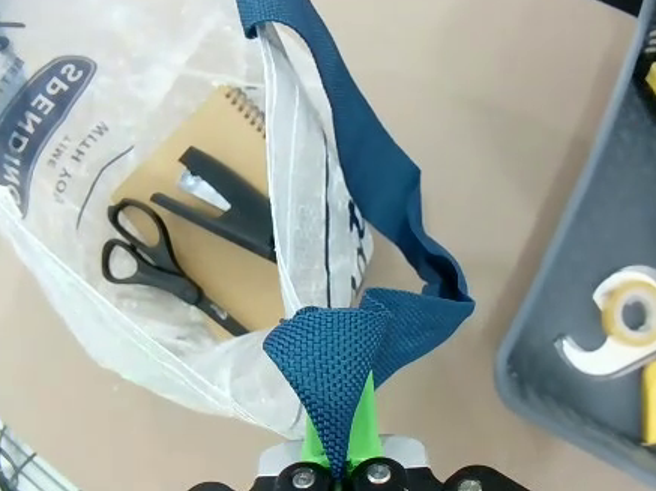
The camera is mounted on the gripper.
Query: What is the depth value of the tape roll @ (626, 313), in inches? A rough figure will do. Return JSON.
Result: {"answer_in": 14}
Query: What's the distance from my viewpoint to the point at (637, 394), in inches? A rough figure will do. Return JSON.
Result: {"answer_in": 14}
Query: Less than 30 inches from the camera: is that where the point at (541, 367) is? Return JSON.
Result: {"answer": true}
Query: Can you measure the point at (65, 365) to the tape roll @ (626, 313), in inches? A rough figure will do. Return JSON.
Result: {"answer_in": 20}
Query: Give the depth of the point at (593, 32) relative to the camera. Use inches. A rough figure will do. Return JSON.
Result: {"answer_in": 16}
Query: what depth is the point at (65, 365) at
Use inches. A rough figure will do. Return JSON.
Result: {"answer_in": 19}
